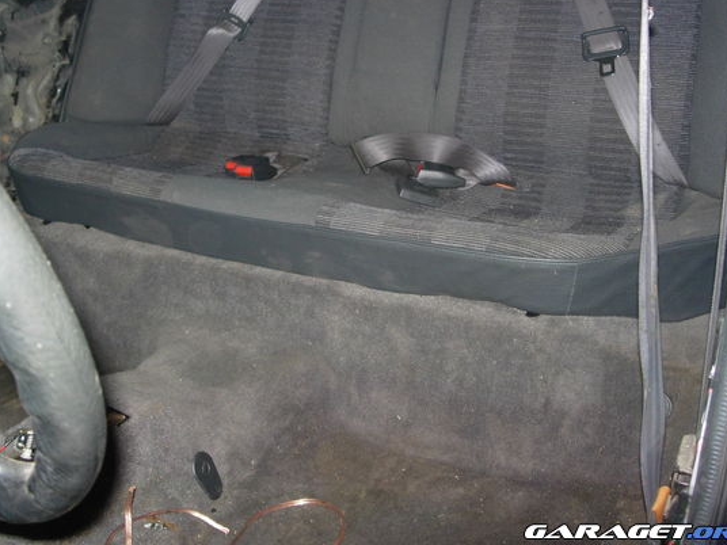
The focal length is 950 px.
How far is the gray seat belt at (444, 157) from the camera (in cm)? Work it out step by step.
Edges: (351, 146), (508, 169)
Physical size: about 24.5 cm
Size in the image = sqrt((508 - 351)^2 + (169 - 146)^2) = 159 px
Depth = focal length * physical size / size in the image = 950 * 24.5 / 159 = 146.4 cm
